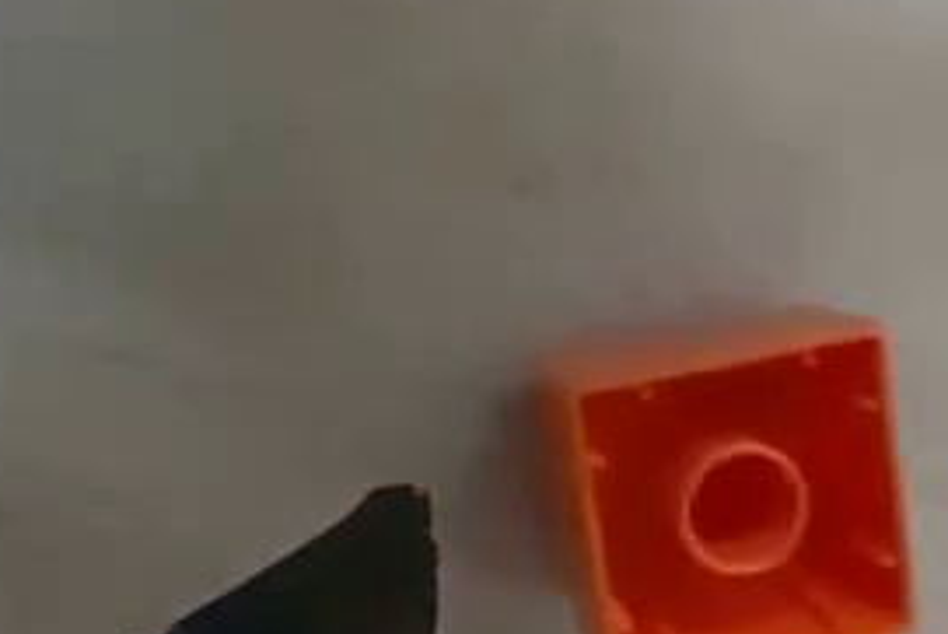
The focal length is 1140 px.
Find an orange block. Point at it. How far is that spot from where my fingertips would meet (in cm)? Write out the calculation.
Where the fingertips would meet: at (733, 538), depth: about 11.0 cm
Orange block: at (732, 488), depth: about 11.3 cm
Ahead = object depth - fingertip depth = 11.3 - 11.0 = 0.3 cm
Right of the fingertips: about 0.0 cm
Down from the fingertips: about -0.4 cm
Distance = sqrt(ahead^2 + right^2 + down^2) = sqrt(0.3^2 + 0.0^2 + (-0.4)^2) = 0.5 cm
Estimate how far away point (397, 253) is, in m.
0.120
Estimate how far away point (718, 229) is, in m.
0.128
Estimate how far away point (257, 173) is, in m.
0.115
